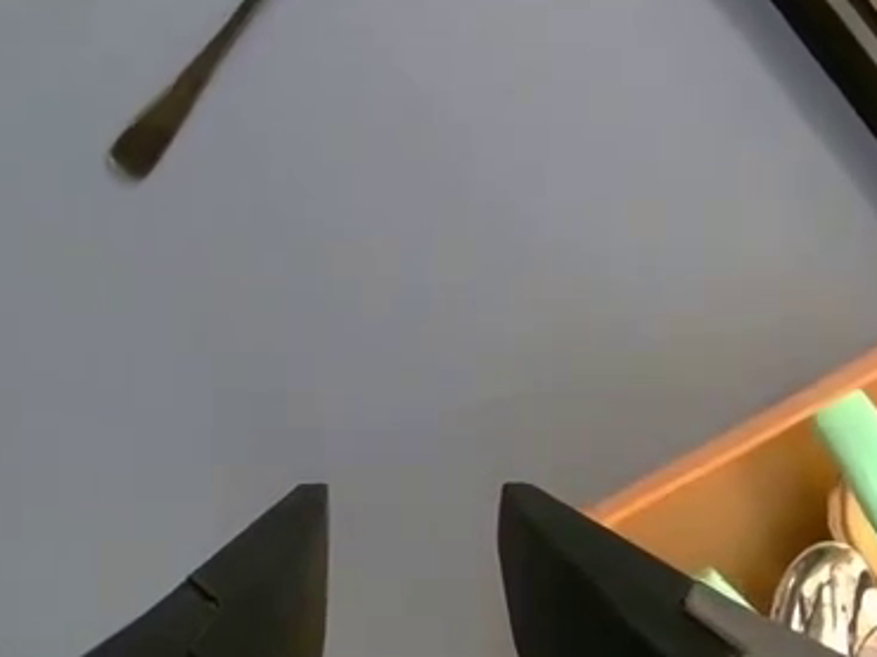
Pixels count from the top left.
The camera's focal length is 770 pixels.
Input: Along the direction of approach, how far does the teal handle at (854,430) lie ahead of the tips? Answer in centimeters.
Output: 13.1cm
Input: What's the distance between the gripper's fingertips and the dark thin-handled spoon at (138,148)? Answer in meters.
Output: 0.224m
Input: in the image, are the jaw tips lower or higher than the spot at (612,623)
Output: higher
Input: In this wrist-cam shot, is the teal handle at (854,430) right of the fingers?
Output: yep
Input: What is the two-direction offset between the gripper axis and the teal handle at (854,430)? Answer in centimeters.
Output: right by 14.9cm and down by 4.0cm
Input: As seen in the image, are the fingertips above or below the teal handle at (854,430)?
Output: below
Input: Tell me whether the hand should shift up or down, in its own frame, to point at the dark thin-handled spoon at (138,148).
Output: up
